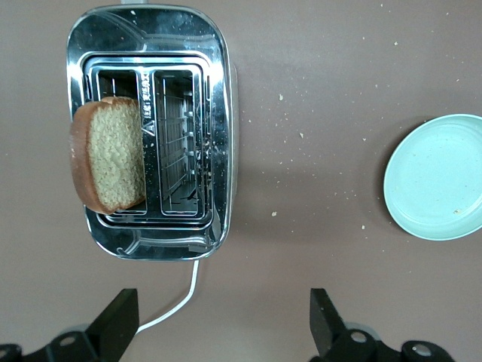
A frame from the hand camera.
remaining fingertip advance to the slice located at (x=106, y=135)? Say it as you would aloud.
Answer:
ten centimetres
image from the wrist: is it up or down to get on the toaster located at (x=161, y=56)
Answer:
up
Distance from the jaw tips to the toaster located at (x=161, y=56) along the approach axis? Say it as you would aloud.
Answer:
eleven centimetres
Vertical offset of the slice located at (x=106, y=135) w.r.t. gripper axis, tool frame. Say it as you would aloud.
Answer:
ten centimetres up
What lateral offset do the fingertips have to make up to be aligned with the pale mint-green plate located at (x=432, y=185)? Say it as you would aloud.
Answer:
thirty-one centimetres to the right
